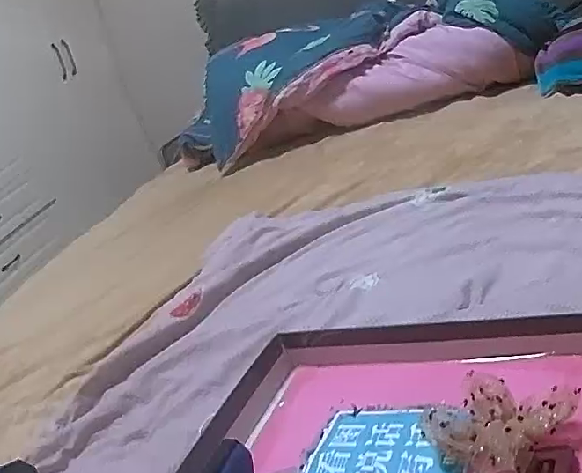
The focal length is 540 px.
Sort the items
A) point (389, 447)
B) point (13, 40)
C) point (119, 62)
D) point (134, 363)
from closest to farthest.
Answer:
point (389, 447)
point (134, 363)
point (13, 40)
point (119, 62)

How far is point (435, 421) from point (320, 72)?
1.16 metres

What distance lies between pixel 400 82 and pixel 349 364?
3.290 ft

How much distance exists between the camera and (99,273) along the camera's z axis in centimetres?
115.4

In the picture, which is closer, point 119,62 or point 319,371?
point 319,371

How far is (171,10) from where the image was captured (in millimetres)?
2637

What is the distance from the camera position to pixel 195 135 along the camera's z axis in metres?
1.73

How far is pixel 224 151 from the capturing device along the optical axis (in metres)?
1.54

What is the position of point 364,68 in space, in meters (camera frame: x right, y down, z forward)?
(0.173, -0.442, 1.362)

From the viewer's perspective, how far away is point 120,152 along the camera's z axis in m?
2.89

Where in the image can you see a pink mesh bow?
[497, 427]

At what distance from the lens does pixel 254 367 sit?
1.572ft

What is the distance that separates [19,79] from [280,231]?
222.4 centimetres

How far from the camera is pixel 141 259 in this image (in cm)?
111.6

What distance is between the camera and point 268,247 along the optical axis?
76.1cm

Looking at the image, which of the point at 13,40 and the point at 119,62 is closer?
the point at 13,40

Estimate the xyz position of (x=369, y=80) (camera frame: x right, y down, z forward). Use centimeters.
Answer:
(18.6, -40.3, 134.7)

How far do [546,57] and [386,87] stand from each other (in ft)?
1.34
